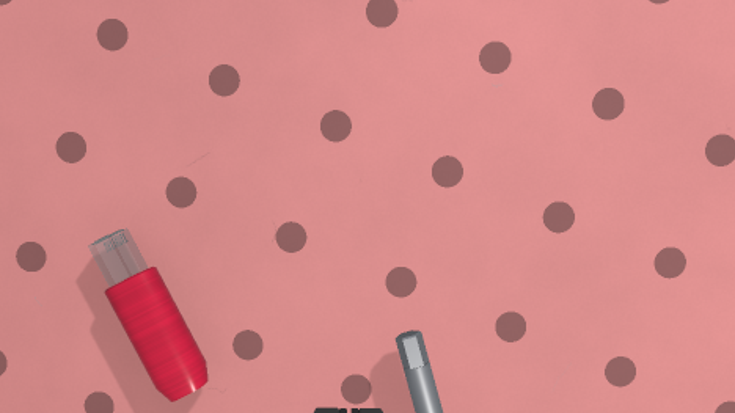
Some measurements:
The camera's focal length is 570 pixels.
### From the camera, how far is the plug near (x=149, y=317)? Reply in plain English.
Somewhere near 0.175 meters.

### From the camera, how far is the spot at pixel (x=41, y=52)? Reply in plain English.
Somewhere near 0.186 meters.

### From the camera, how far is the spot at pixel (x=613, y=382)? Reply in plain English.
Somewhere near 0.191 meters.

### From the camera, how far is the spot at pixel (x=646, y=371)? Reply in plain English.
Somewhere near 0.191 meters.

